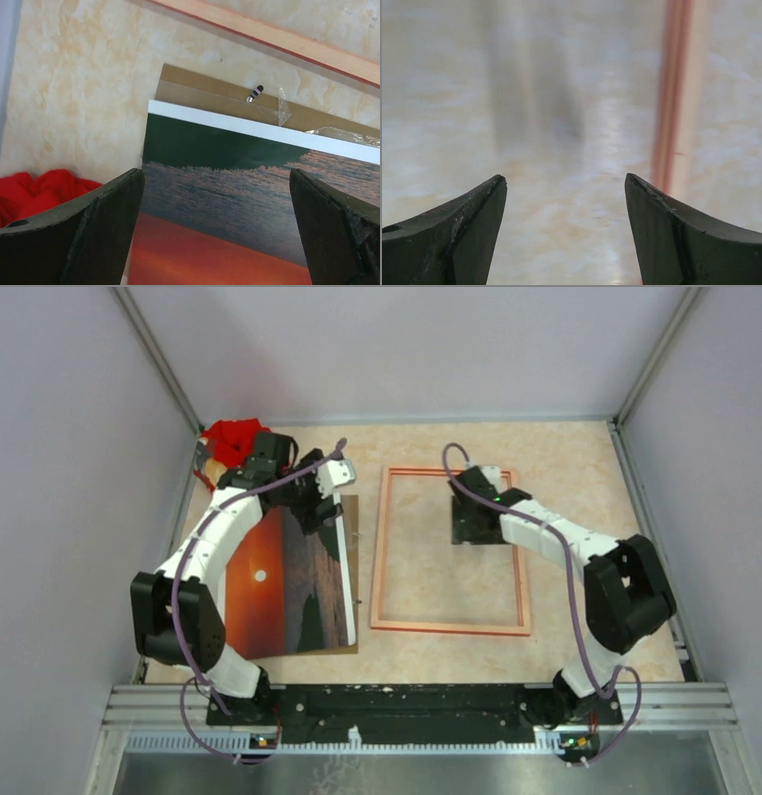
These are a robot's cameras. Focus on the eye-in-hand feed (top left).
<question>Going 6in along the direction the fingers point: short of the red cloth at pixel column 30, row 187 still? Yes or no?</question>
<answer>No.</answer>
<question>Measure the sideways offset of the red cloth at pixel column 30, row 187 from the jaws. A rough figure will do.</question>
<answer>26cm to the left.</answer>
